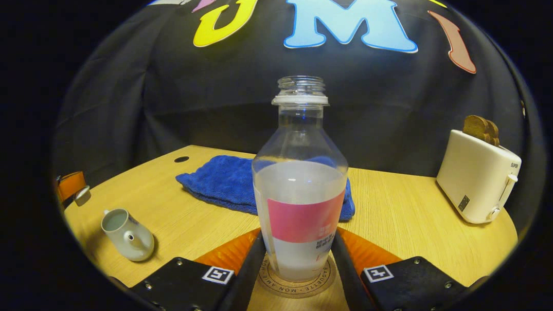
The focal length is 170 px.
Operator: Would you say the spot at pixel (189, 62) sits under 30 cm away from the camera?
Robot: nope
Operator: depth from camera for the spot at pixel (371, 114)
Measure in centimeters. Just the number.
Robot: 34.1
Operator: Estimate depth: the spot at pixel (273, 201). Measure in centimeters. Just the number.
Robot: 8.3
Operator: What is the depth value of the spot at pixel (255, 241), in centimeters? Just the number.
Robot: 11.5
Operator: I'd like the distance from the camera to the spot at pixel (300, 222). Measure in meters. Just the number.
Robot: 0.081
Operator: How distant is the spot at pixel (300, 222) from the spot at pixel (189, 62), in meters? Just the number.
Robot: 0.764
